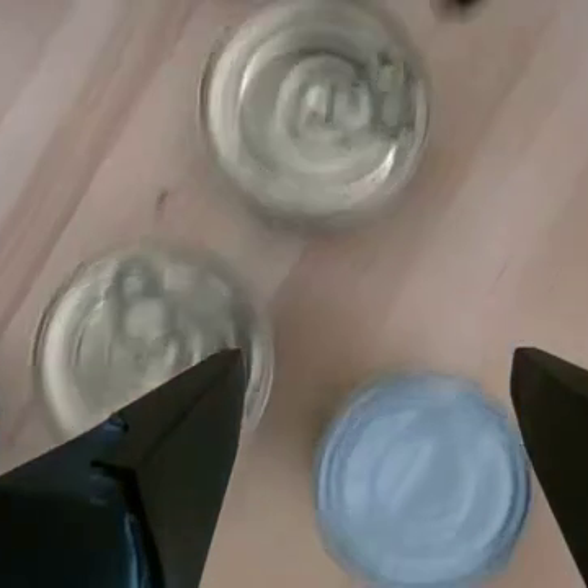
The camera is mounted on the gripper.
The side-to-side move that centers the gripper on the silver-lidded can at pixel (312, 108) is 1.3 cm left.
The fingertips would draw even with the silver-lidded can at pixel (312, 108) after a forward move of 11.5 cm.
